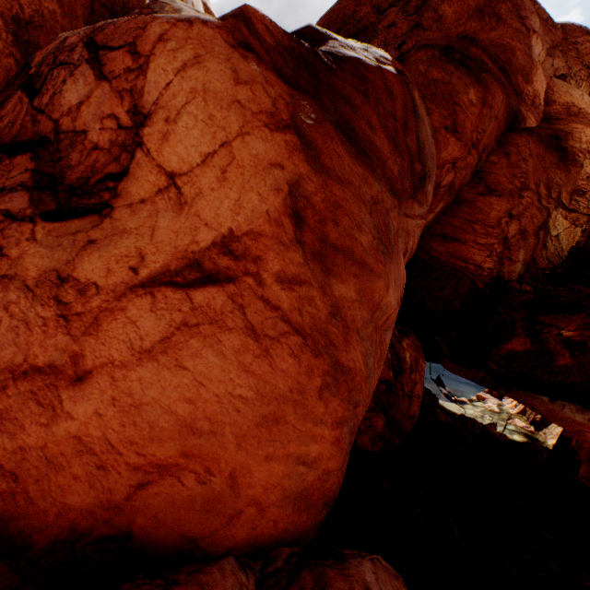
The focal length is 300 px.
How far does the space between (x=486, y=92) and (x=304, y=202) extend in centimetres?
1518

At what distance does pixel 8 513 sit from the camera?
5.76 metres

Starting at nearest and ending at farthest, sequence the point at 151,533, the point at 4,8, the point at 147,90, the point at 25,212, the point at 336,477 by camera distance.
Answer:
the point at 151,533, the point at 25,212, the point at 147,90, the point at 336,477, the point at 4,8

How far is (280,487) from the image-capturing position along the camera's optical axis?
6.98 metres

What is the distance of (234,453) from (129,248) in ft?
16.7

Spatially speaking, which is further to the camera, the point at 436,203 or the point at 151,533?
the point at 436,203

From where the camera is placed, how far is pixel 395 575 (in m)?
7.62

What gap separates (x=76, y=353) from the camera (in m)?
5.80

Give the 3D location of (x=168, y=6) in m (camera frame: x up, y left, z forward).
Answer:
(9.05, 3.98, 9.27)

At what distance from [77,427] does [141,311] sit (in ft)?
8.18

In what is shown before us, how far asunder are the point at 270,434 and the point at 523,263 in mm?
19180

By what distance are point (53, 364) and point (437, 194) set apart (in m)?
18.5

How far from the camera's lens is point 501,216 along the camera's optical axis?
17.2 m

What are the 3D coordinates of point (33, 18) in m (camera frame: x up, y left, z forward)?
(9.06, 8.58, 9.68)

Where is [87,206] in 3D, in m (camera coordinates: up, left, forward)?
(2.08, 4.86, 6.89)

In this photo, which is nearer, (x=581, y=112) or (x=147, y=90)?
(x=147, y=90)

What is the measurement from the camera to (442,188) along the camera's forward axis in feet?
55.6

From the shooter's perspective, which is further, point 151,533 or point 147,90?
point 147,90

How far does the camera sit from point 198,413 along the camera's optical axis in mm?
6266

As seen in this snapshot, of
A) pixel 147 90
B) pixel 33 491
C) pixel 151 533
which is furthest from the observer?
pixel 147 90

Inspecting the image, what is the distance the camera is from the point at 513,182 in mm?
17125

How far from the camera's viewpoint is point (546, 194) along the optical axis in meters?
17.5

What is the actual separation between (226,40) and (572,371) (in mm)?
18425
